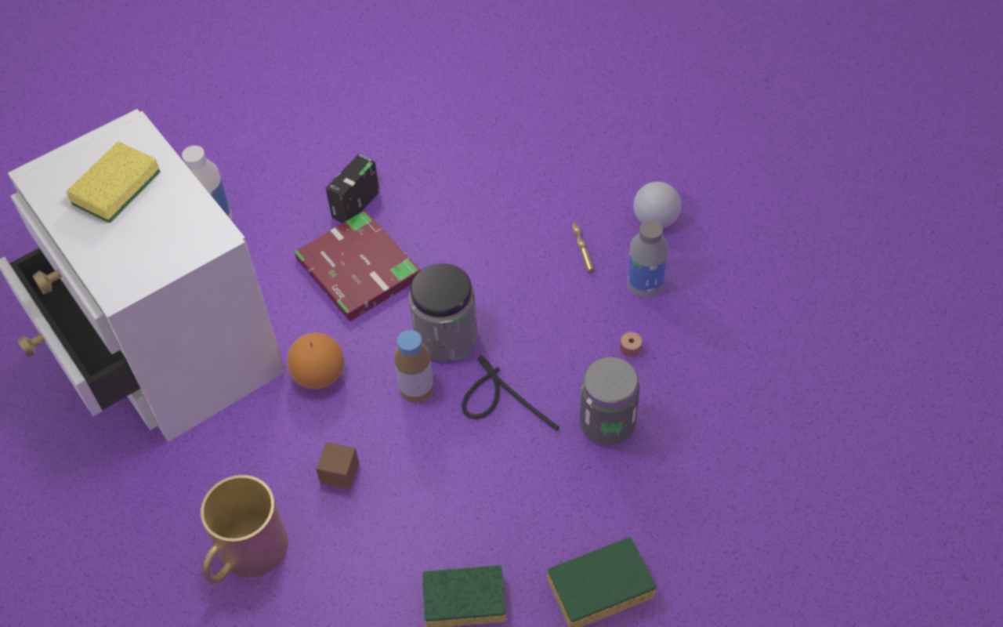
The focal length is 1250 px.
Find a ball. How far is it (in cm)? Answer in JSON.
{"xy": [657, 204], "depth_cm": 173.7}
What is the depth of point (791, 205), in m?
1.806
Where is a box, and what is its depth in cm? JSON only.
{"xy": [357, 265], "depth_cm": 173.8}
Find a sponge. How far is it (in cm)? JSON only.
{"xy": [464, 596], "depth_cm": 144.2}
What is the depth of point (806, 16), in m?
2.041
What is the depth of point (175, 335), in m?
1.473
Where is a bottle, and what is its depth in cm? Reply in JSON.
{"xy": [413, 367], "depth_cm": 156.4}
